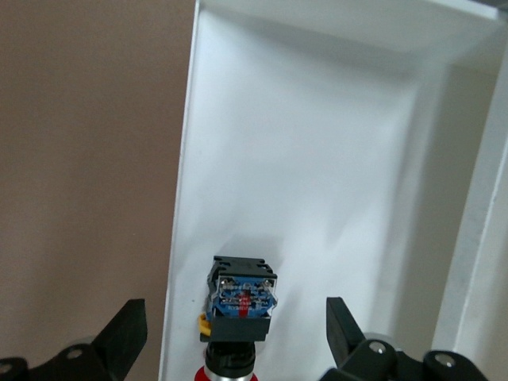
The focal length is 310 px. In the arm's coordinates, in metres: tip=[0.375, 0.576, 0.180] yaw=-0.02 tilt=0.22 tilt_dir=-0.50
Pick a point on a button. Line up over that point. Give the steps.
Button: at (240, 302)
Going straight down, the gripper lands at: (231, 286)
Error right in the picture ≈ 0.005 m
Error up in the picture ≈ -0.010 m
Picture right, in the arm's axes = (cos(yaw), sin(yaw)) = (cos(-0.02), sin(-0.02)) = (1.000, -0.020)
Picture up, in the arm's axes = (-sin(yaw), cos(yaw)) = (0.020, 1.000)
Move = error right × picture right + error up × picture up = 0.005 × (1.000, -0.020) + (-0.010) × (0.020, 1.000) = (0.005, -0.010) m
Target = tip + move = (0.375, 0.576) + (0.005, -0.010) = (0.380, 0.566) m
Distance to move = √(0.005² + (-0.010)²) = 0.011 m
Lined up before the move (within 0.02 m)? 0.011 < 0.02, so yes
